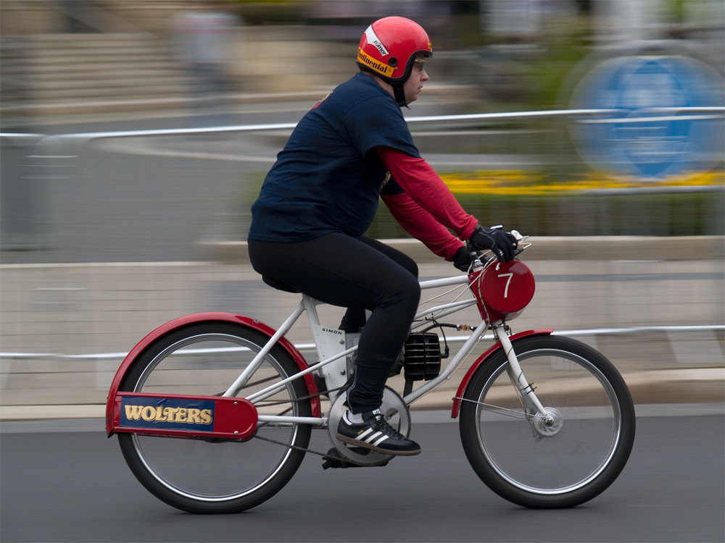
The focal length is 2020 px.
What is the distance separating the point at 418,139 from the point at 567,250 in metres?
1.17

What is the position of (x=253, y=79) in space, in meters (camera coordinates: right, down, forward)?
(-1.96, -3.45, 36.22)

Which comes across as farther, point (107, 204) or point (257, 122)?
point (257, 122)

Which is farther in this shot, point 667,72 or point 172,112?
point 172,112

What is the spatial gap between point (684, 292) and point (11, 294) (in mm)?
4177

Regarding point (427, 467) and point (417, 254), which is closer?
point (427, 467)

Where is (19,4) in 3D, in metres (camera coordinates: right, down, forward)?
(-6.69, -5.21, 39.44)

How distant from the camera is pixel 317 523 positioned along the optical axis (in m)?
8.39

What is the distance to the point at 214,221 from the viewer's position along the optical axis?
1293 centimetres

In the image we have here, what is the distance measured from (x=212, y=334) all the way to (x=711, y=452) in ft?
9.65

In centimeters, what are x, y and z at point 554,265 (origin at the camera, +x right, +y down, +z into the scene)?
(120, -4, 1268)

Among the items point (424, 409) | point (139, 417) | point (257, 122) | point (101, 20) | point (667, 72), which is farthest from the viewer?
point (101, 20)

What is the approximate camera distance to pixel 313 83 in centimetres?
3581

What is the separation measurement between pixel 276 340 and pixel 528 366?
1.07m

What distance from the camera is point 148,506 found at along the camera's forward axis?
348 inches

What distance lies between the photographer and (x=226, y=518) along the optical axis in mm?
8578

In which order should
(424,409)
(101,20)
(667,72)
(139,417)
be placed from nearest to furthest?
(139,417) < (424,409) < (667,72) < (101,20)

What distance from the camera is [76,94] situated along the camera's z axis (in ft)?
123

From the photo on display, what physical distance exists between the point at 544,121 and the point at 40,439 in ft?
12.2

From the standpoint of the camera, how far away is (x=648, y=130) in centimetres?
1259

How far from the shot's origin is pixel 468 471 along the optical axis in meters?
9.65

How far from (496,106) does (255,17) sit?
39.0 feet

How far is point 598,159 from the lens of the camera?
12.6 metres
